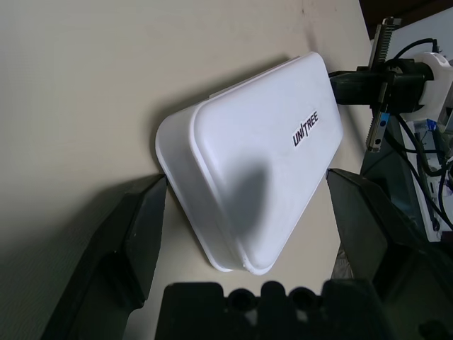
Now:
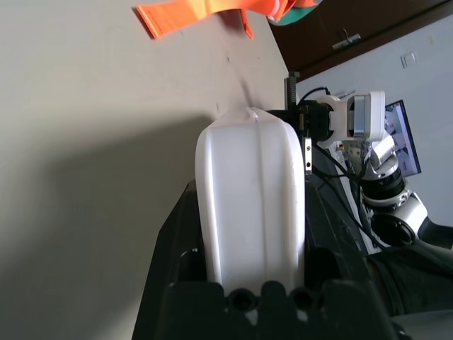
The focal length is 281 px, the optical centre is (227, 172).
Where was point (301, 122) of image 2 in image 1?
[382, 94]
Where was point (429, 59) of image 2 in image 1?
out of view
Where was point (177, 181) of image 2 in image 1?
hidden
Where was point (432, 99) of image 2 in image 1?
out of view
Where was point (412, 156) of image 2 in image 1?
out of view
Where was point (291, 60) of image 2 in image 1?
[371, 18]
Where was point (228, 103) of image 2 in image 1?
hidden
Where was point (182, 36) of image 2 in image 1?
out of view
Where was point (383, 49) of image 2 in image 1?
out of view
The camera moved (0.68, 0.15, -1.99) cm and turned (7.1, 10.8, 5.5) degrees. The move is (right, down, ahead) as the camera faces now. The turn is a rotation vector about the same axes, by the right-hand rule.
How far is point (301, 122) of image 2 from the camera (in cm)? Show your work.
In image 1: (382, 94)
Lens distortion: small
With the camera's turn undone = (382, 94) rotated by (-7.1, -10.8, -5.5) degrees = (310, 124)
Disparity in x = 310 - 301 = 9 px, too small to triangulate
Estimated depth ≈ 36.5 cm
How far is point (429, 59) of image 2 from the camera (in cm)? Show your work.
In image 1: out of view, so can't triangulate
Estimated depth ≈ 206.1 cm
